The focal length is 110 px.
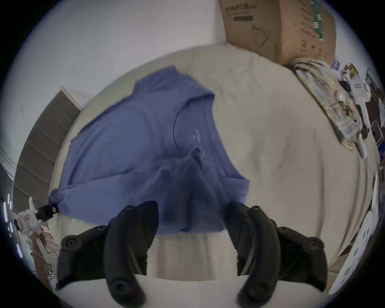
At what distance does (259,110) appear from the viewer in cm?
17.9

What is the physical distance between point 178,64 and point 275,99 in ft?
1.36

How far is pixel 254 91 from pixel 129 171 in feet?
1.06

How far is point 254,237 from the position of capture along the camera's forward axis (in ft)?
0.20

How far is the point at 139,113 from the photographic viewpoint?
0.29m

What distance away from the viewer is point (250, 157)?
14.4cm

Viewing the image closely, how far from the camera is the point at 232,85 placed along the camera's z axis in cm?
22.9

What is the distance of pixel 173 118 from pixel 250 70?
11.08 inches

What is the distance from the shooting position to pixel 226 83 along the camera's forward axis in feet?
0.78

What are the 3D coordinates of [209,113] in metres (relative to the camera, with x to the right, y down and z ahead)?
(0.032, -0.075, 0.198)

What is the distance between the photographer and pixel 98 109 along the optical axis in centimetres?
41.8

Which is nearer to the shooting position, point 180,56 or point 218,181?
point 218,181

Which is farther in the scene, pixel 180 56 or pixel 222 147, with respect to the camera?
pixel 180 56

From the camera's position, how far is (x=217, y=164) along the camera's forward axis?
16.8 cm

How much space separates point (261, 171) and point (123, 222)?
16.0 cm

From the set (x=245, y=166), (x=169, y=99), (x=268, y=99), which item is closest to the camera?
(x=245, y=166)

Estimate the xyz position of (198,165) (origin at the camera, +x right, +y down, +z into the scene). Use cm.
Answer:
(0.9, 1.8, 18.3)

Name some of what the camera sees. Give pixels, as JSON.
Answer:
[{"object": "plaid cloth", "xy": [325, 104]}]
